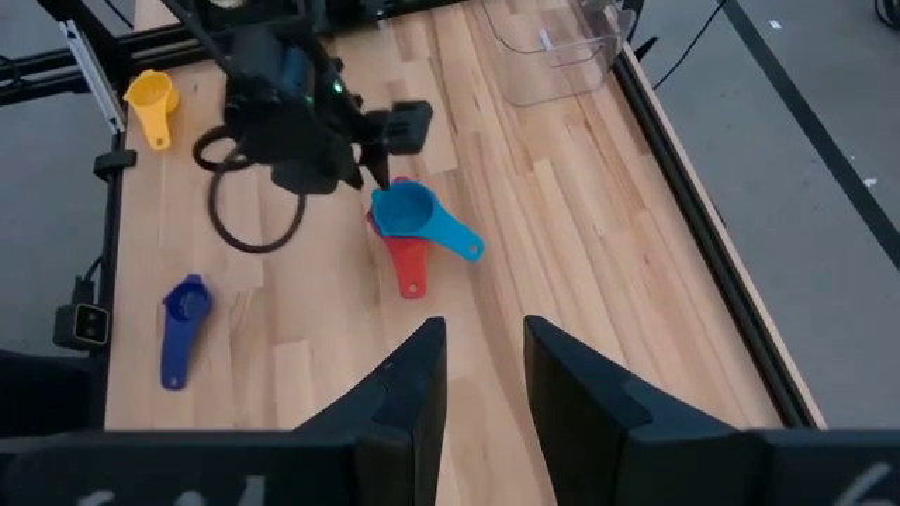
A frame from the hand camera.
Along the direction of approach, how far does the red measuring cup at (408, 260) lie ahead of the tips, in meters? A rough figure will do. 0.38
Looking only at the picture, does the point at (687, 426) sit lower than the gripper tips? yes
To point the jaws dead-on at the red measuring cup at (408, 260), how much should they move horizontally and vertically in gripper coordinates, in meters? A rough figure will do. left: 0.05, down: 0.13
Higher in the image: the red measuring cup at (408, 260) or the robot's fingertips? the red measuring cup at (408, 260)
